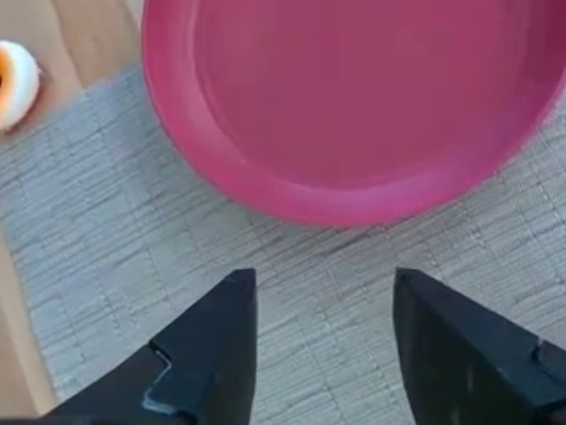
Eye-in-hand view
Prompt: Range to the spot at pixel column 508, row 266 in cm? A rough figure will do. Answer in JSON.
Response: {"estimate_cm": 24}

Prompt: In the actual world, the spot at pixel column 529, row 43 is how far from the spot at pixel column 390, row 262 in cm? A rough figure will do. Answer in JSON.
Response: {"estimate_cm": 11}

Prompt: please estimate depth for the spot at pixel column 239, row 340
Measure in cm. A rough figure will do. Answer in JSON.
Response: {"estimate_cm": 8}

